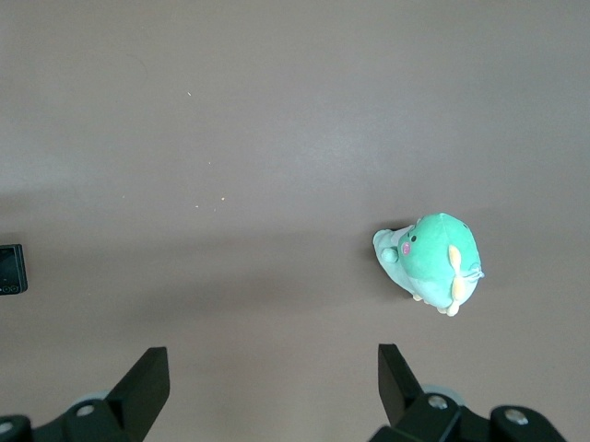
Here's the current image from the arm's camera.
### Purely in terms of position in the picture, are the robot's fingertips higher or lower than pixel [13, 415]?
In the picture, the robot's fingertips appear higher than pixel [13, 415].

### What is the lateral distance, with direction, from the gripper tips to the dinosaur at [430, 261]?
174 mm to the right, more or less.

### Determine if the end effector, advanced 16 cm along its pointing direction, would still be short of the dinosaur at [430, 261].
Yep.

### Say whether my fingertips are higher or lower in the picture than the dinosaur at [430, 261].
In the picture, the fingertips appear lower than the dinosaur at [430, 261].

